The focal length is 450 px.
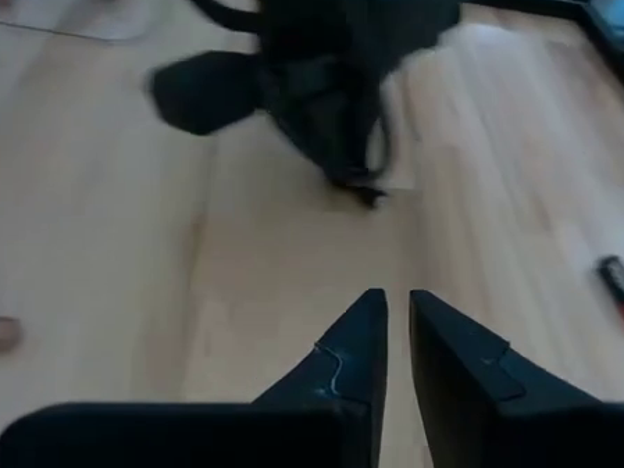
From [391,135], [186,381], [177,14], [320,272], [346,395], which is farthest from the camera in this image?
[177,14]

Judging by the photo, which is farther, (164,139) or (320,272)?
(164,139)

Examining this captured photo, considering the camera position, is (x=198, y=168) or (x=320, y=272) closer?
(x=320, y=272)

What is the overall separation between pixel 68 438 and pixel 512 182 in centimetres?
33.6

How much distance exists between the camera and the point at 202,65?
0.705 feet

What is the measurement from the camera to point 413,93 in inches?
14.89

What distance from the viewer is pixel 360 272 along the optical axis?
259mm

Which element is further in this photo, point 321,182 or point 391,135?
point 391,135

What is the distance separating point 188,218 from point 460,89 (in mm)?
266

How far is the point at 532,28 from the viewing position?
49.1cm

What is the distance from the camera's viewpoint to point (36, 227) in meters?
0.255

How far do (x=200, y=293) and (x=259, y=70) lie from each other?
117mm

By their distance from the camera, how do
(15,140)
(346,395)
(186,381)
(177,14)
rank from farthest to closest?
(177,14) > (15,140) > (186,381) > (346,395)

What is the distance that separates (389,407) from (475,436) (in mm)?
161

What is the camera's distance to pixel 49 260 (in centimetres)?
24.3

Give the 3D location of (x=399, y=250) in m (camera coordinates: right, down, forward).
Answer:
(0.054, 0.010, 0.272)

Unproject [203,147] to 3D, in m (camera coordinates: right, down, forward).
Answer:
(-0.071, -0.057, 0.307)

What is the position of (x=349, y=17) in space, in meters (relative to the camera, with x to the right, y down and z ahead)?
(0.017, -0.099, 0.205)

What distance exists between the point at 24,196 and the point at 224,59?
5.60 inches

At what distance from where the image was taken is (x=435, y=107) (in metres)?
0.369

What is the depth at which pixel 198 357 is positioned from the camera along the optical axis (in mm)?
219

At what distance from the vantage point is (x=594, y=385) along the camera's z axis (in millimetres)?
231

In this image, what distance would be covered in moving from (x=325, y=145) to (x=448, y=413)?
21.0 centimetres
